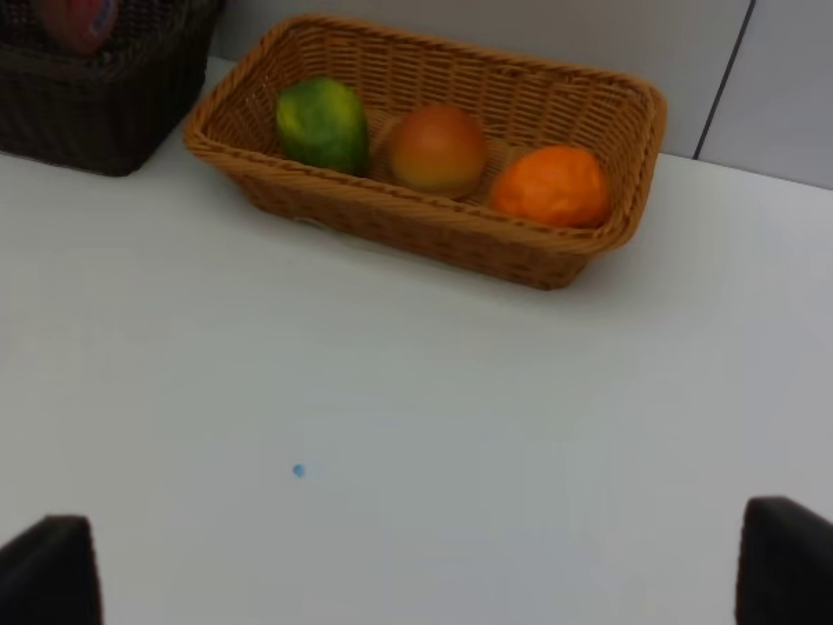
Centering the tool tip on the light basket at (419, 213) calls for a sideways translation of 2 centimetres to the right.
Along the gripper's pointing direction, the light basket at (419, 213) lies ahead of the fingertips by 38 centimetres.
